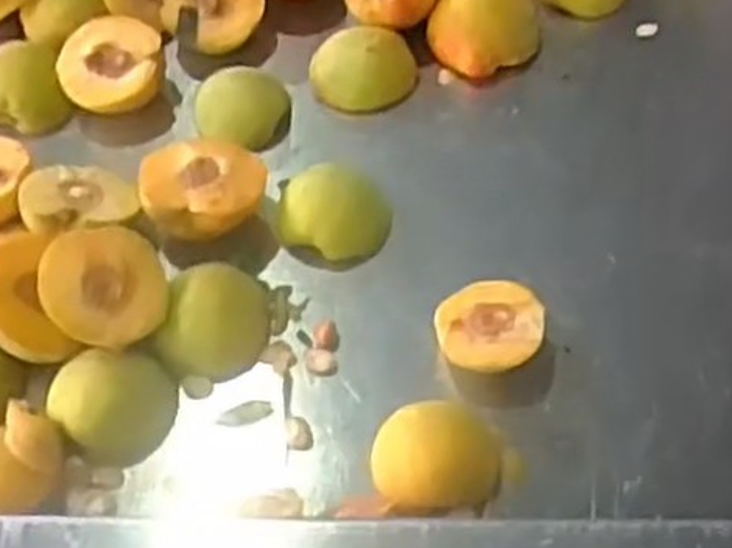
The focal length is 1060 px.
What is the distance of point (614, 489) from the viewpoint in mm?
465

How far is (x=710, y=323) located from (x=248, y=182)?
0.24 metres

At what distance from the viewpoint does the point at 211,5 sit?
63.4 centimetres

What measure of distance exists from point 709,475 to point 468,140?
0.770ft

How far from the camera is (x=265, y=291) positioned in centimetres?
52.7

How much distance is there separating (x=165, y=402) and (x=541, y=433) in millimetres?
177

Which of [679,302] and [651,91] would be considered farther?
[651,91]

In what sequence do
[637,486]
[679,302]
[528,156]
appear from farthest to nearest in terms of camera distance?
[528,156] > [679,302] > [637,486]

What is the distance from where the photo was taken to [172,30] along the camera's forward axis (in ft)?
2.07

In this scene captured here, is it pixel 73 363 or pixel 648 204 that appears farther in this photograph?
pixel 648 204

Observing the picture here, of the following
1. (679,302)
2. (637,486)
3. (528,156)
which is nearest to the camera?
(637,486)

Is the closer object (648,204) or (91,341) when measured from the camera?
(91,341)

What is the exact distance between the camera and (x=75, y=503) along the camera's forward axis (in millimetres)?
480

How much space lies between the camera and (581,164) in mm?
581

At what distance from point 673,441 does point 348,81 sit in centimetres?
27.1

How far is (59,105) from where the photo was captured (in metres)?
0.62

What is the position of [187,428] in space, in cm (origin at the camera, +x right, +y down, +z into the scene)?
(-8.4, 7.3, 50.0)

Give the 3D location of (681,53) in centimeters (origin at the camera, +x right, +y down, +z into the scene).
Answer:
(18.4, -12.8, 61.5)

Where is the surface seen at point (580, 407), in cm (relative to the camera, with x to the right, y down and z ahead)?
(10.0, 6.2, 48.7)

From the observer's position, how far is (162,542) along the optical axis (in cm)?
42.8

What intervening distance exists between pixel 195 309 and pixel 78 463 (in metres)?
0.09

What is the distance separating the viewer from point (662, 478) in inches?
18.40

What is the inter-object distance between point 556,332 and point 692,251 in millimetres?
87
